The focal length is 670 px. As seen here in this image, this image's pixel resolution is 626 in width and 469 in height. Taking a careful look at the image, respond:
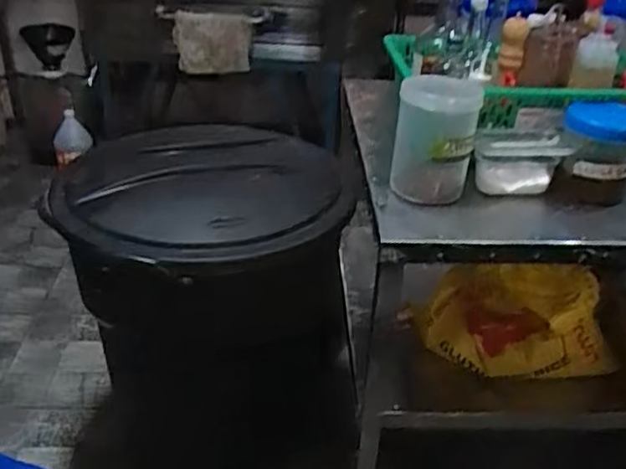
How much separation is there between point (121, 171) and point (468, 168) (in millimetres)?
585

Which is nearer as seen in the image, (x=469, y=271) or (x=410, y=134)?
(x=410, y=134)

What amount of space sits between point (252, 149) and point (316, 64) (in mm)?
1451

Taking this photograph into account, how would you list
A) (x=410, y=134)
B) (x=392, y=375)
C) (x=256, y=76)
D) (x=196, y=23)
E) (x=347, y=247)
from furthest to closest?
(x=256, y=76) → (x=196, y=23) → (x=347, y=247) → (x=392, y=375) → (x=410, y=134)

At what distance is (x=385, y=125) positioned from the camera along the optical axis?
1334 millimetres

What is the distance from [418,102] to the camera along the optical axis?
1044mm

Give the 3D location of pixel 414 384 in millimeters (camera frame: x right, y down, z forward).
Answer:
(224, 331, 1466)

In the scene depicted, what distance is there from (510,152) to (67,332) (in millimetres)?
1460

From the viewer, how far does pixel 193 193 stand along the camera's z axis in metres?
1.18

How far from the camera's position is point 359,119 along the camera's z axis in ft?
4.49

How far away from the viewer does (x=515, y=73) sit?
124.1cm

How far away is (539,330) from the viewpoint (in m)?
1.31

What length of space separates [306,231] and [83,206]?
0.38 m

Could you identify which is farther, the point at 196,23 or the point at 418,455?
the point at 196,23

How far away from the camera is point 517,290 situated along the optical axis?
4.246 feet

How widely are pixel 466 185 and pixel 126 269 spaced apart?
23.01 inches

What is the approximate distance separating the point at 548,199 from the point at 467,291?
27.4 centimetres

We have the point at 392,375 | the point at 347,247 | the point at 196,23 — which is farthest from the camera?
the point at 196,23

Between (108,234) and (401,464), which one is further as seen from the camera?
(401,464)

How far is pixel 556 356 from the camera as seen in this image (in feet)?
4.34

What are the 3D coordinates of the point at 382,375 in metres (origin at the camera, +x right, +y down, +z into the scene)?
(0.156, 0.314, 1.485)

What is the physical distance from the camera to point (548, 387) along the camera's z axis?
1.39 meters

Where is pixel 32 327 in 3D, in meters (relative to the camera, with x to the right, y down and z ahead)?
(-0.889, 0.295, 2.109)
